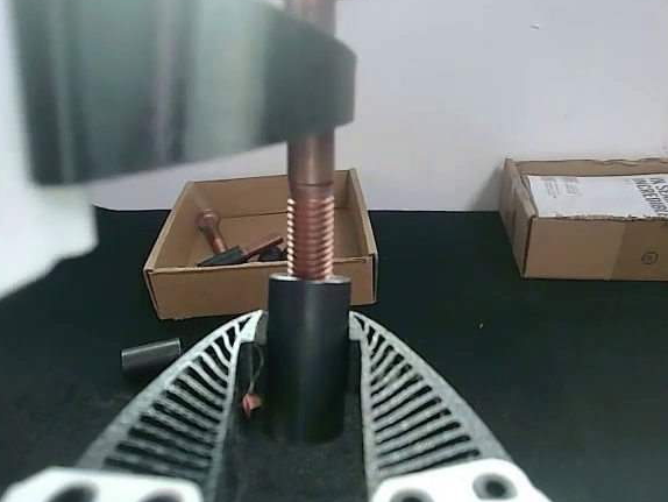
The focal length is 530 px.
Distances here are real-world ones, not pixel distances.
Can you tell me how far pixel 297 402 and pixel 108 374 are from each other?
0.897 ft

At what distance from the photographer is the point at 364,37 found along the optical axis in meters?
0.427

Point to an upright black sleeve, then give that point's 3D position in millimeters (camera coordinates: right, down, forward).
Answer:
(305, 356), at (-6, 24, 120)

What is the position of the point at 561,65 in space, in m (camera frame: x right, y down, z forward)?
(0.179, -0.146, 0.420)

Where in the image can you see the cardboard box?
[256,285]

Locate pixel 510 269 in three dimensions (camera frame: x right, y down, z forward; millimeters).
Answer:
(134, 14, 409)

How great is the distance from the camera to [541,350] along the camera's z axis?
33.2cm

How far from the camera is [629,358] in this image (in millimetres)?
320

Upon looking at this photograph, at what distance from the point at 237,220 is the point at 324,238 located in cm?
38.3

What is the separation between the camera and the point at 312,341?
0.391 ft

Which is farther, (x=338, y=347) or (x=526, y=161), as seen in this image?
(x=526, y=161)

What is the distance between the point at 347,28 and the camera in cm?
42.6

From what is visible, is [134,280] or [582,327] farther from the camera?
[134,280]

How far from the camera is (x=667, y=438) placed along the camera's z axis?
27.0cm

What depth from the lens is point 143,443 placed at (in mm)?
87

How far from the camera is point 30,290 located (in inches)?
17.50

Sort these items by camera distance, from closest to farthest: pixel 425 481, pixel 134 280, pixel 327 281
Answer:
pixel 425 481 < pixel 327 281 < pixel 134 280

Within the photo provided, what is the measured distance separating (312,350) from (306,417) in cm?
1.5

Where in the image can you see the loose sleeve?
[150, 356]

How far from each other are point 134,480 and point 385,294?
32.8cm
